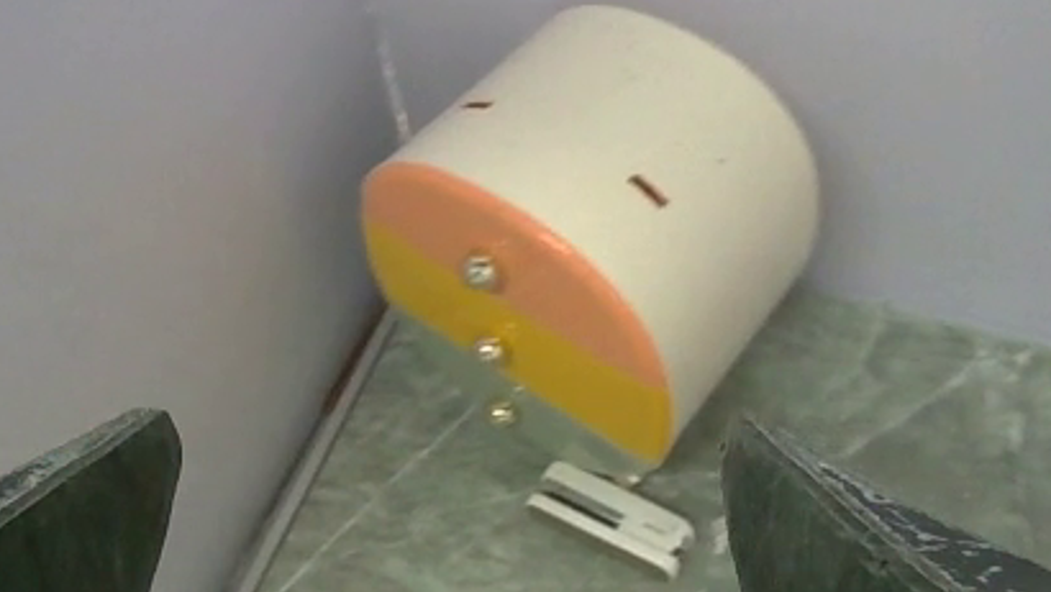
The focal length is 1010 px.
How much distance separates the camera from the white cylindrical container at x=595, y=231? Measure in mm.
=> ~500 mm
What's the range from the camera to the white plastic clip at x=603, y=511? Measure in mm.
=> ~649 mm
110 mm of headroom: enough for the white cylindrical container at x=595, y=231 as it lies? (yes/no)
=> No
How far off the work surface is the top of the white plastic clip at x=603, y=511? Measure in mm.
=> ~29 mm
